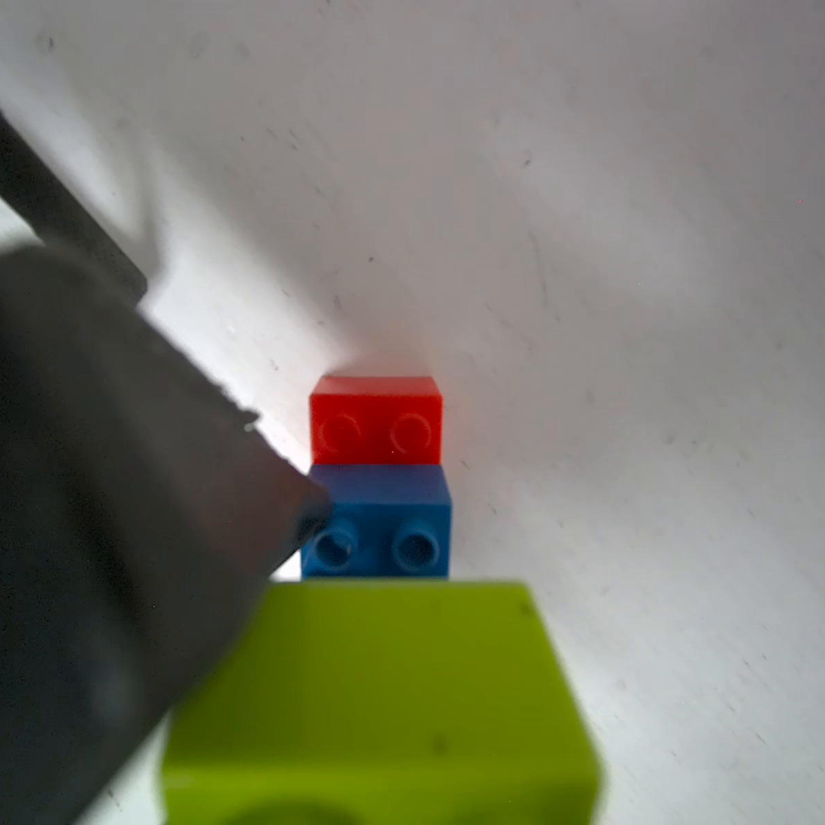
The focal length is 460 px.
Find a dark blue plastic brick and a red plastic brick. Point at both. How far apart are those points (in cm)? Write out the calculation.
Dark blue plastic brick: at (386, 531), depth ≈ 9.3 cm
Red plastic brick: at (377, 419), depth ≈ 10.8 cm
Offset across the image ≈ 2.1 cm
Depth offset = 10.8 − 9.3 = 1.5 cm
Distance = √(offset across the image² + depth offset²) = √(2.1² + 1.5²) = 2.6 cm
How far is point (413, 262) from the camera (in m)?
0.113
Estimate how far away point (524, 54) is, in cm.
10.2
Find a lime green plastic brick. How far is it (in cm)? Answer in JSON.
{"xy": [455, 737], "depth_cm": 4.8}
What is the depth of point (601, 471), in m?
0.127
